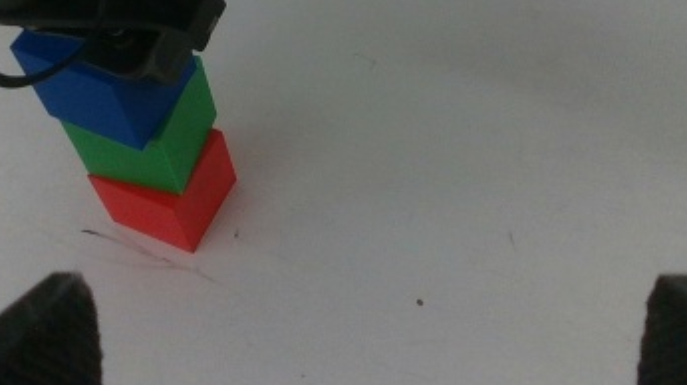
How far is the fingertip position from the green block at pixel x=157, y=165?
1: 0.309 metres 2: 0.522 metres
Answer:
1
